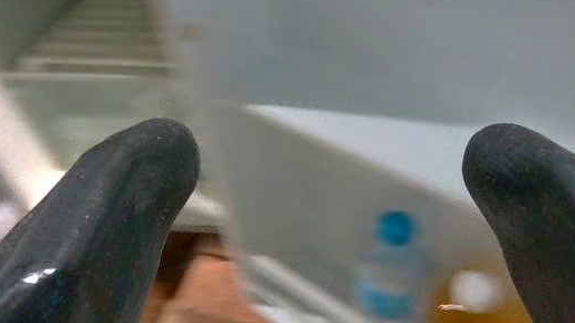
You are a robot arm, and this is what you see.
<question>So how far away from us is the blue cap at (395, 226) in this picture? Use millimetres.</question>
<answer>Estimated at 402 millimetres.</answer>
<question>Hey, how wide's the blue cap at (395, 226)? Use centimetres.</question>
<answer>Best guess: 3.5 centimetres.</answer>
